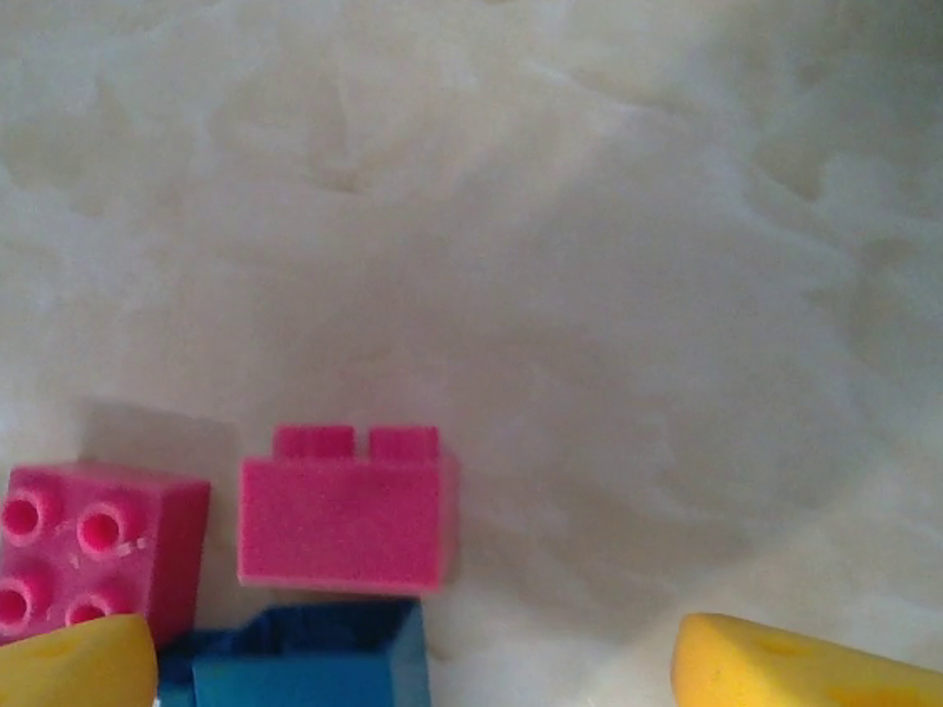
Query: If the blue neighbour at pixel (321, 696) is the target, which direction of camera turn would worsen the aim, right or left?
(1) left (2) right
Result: 2
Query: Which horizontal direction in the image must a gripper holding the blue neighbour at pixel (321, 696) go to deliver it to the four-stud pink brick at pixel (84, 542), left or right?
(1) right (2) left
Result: 2
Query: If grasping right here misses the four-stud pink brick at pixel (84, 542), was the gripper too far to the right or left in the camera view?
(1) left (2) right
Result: 2
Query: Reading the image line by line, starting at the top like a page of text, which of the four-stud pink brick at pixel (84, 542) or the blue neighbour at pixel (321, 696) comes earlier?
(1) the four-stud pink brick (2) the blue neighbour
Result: 1
